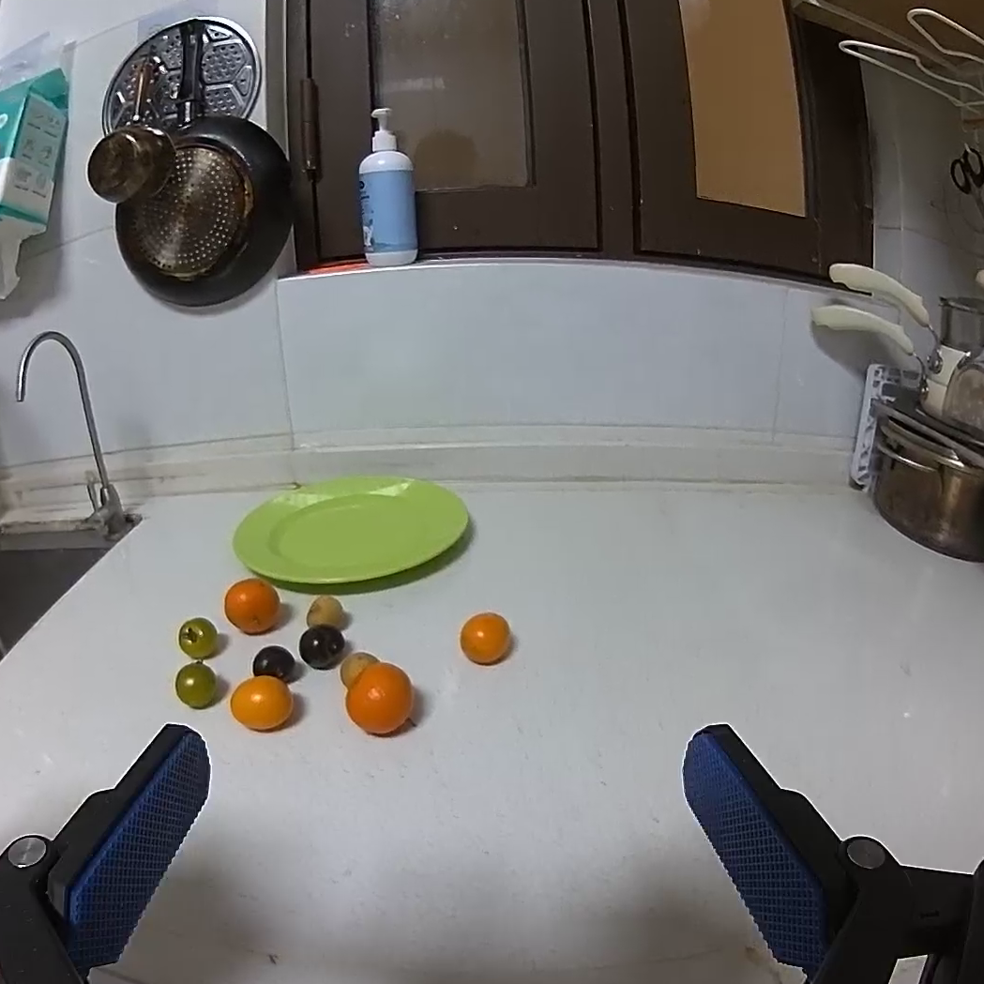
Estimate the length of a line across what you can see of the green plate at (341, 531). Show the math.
Physical size ≈ 21.8 cm
Edges: (232, 547), (467, 513)
Size in pixels = √((467 − 232)² + (547 − 513)²) = 237 px
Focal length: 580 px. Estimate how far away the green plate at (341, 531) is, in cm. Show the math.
Depth = focal length × physical size / size in pixels = 580 × 21.8 / 237 = 53.4 cm
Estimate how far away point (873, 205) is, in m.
0.510
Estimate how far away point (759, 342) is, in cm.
56.9
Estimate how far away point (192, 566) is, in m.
0.510
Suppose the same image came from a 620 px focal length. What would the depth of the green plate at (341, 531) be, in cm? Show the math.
Depth = focal length × physical size / size in pixels = 620 × 21.8 / 237 = 57.0 cm
